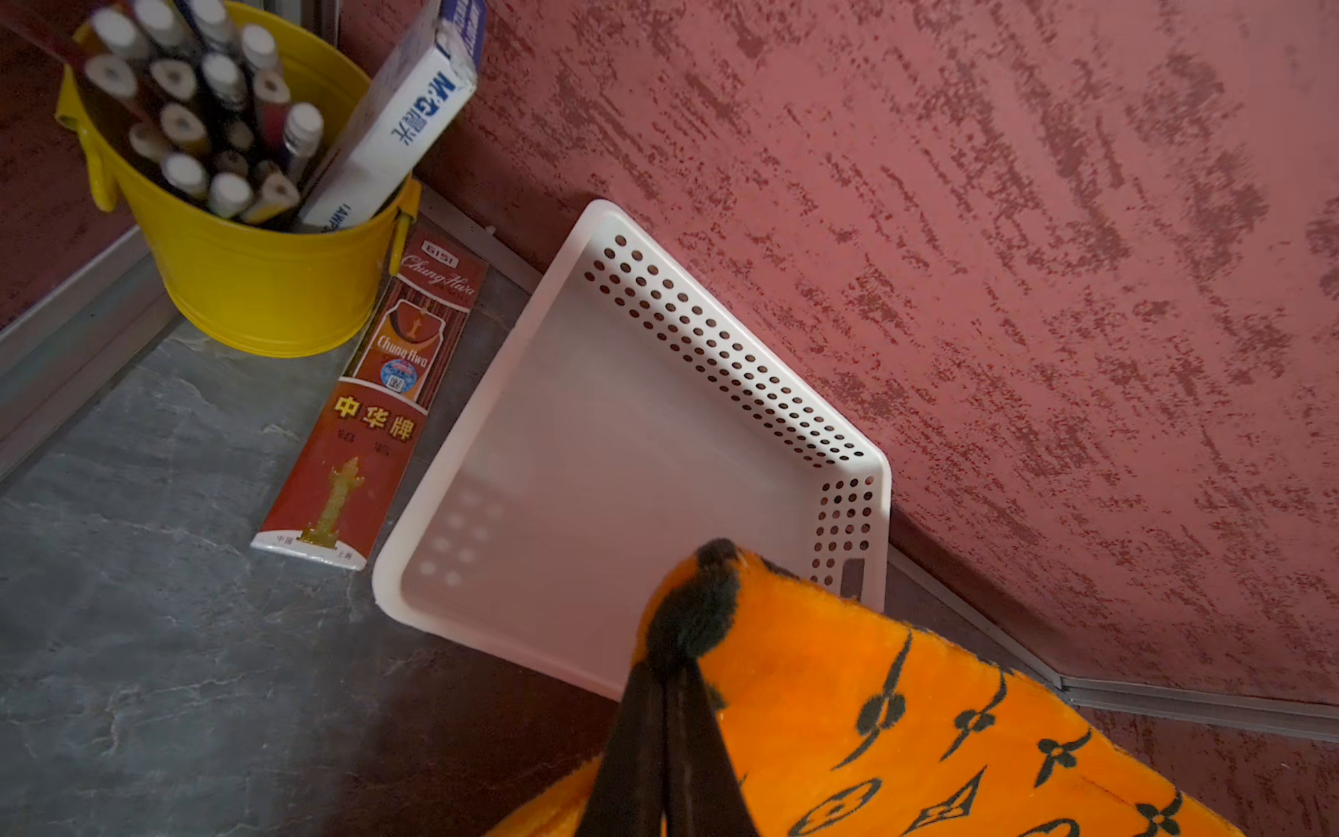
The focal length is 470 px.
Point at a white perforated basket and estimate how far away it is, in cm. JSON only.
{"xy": [639, 437], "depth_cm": 37.6}
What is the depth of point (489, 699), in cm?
27.1
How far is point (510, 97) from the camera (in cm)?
27.7
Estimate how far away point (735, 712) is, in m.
0.119
